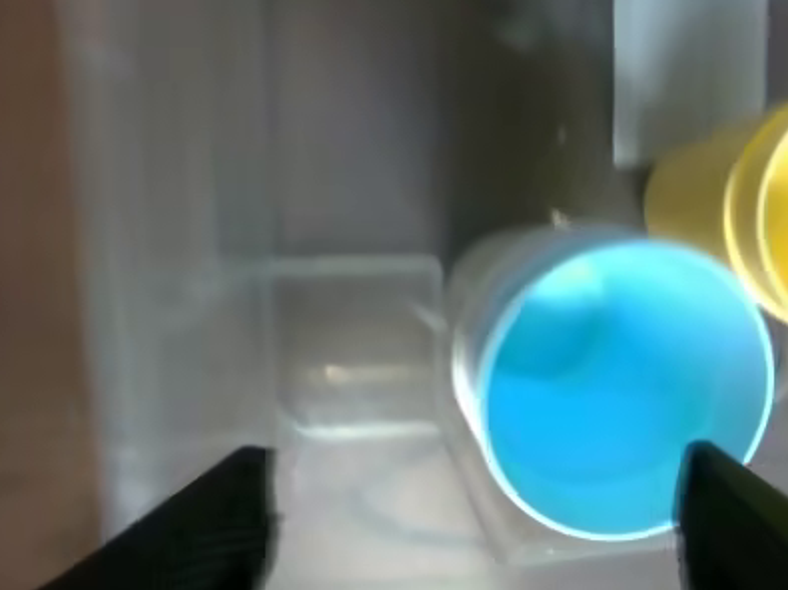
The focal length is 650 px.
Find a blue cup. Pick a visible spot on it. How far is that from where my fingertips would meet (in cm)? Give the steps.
Where the fingertips would meet: pixel (455, 477), depth ≈ 9.5 cm
Blue cup: pixel (623, 373), depth ≈ 23.6 cm
Ahead = object depth − fingertip depth = 23.6 − 9.5 = 14.1 cm
Right of the fingertips ≈ 6.0 cm
Down from the fingertips ≈ 1.2 cm
Distance = √(ahead² + right² + down²) = √(14.1² + 6.0² + 1.2²) = 15.4 cm
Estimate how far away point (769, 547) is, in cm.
6.7
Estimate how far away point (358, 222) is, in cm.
26.8
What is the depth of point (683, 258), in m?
0.16
